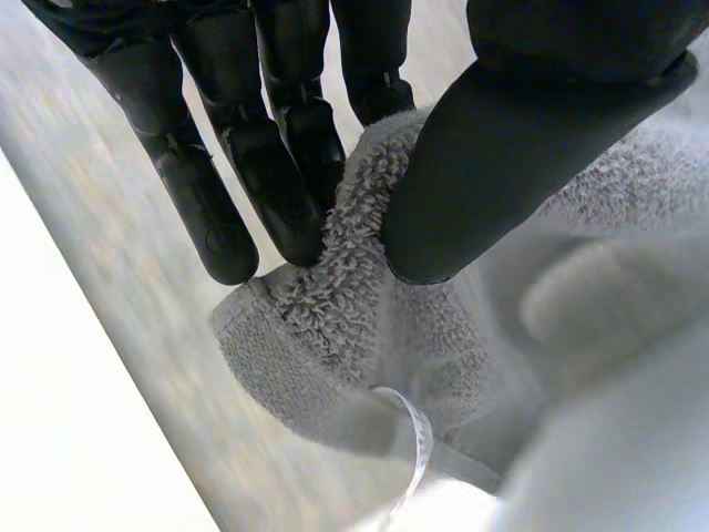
Operator: What's the depth of the point at (28, 218) in this frame?
Robot: The distance between the lens and the point at (28, 218) is 50.6 centimetres.
Operator: Tell me the distance from the camera to the point at (613, 345).
Robot: From the viewpoint of this photo, the point at (613, 345) is 53.0 centimetres away.
Operator: Let me know the depth of the point at (162, 215).
Robot: The distance from the camera to the point at (162, 215) comes out to 52.2 centimetres.
Operator: What's the depth of the point at (664, 287) in this frame?
Robot: Along the camera's viewing axis, the point at (664, 287) is 53.2 centimetres out.
Operator: Let me check the distance from the point at (146, 463) to the point at (613, 345).
Robot: The vector from the point at (146, 463) to the point at (613, 345) has a length of 57.3 centimetres.
Operator: Taking 40 centimetres as the threshold, is the point at (146, 463) beyond it from the camera? Return a boolean.
Robot: true
Operator: The point at (429, 72) — depth?
Robot: The distance from the camera to the point at (429, 72) is 52.8 centimetres.
Operator: Is the separation between the point at (428, 497) and the camera under 30 centimetres? Return a boolean.
Robot: false
